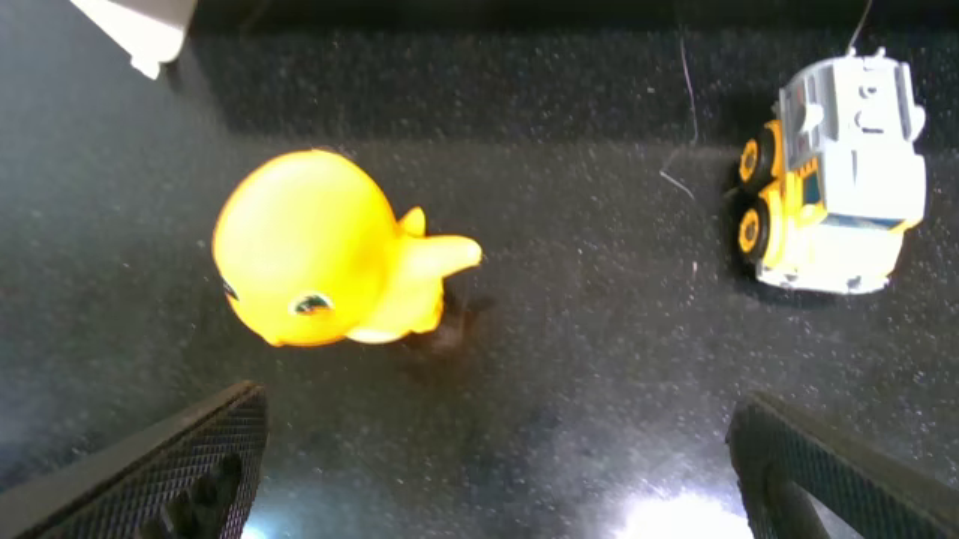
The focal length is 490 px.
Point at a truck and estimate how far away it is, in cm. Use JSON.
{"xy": [839, 178], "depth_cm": 21.2}
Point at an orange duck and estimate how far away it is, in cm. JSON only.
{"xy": [331, 270], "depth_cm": 15.6}
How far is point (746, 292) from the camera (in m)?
0.265
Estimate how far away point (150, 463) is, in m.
0.066
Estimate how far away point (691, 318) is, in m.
0.265
